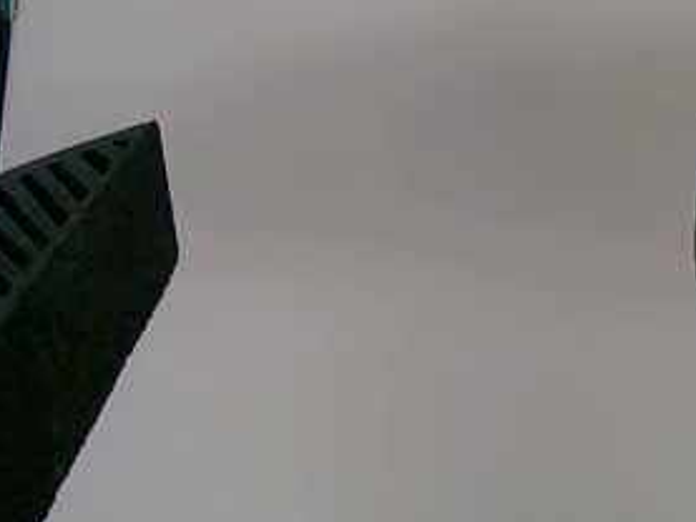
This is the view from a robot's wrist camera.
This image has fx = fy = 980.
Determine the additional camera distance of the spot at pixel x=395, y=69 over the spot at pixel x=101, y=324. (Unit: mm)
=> 176 millimeters
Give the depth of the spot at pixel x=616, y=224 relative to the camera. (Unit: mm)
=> 271 millimeters
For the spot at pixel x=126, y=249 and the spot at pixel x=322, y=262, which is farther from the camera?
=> the spot at pixel x=322, y=262
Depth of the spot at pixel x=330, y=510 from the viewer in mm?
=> 262 millimeters
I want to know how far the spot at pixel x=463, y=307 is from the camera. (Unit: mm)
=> 271 millimeters
